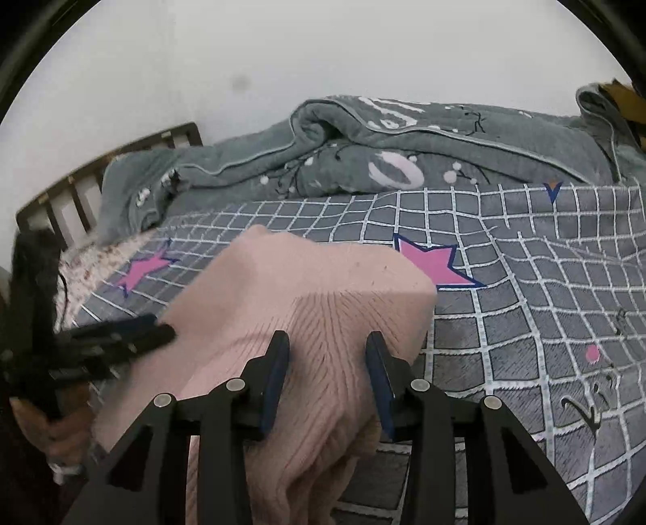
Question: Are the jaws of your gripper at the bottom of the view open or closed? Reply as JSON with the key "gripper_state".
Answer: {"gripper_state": "open"}

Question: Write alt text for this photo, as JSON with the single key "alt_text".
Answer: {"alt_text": "Black gripper jaws reach toward a pink ribbed knit garment lying on a grey checked bedspread with star shapes, with a grey-green blanket behind it."}

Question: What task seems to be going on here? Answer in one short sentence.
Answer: You seem to be handling or folding a knitted garment on a bed.

Question: quick check: the pink knit at pixel column 323, row 306 or pixel column 469, row 177 closer to cam?
Answer: The pink knit at pixel column 323, row 306

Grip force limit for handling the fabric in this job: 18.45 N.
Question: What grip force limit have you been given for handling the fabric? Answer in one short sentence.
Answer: The grip force limit is 18.45 N.

